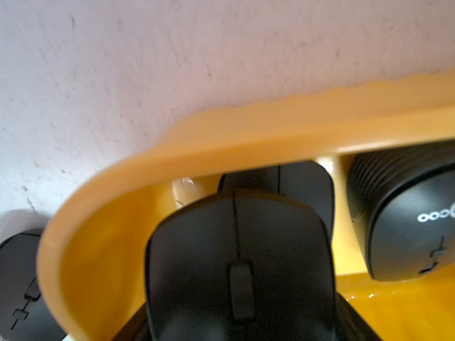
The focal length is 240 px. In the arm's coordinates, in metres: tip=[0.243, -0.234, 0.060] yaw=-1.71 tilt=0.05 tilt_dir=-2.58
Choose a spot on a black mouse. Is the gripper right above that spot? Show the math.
Black mouse: at (240, 274)
Spot straight below the gripper: (241, 217)
Error right in the image ≈ -0.002 m
Error up in the image ≈ 0.033 m, ignoring height (the point only appears below the landing spot because of the viewpoint)
Image right, in the arm's axes = (cos(yaw), sin(yaw)) = (cos(-1.71), sin(-1.71)) = (-0.139, -0.990)
Image up, in the arm's axes = (-sin(yaw), cos(yaw)) = (0.990, -0.139)
Move = error right * image right + error up * image up = -0.002 * (-0.139, -0.990) + 0.033 * (0.990, -0.139) = (0.033, -0.003) m
Target = tip + move = (0.243, -0.234) + (0.033, -0.003) = (0.276, -0.237) m
Distance to move = sqrt(0.033^2 + (-0.003)^2) = 0.033 m
Lined up (within 0.02 m)? 0.033 >= 0.02, so no
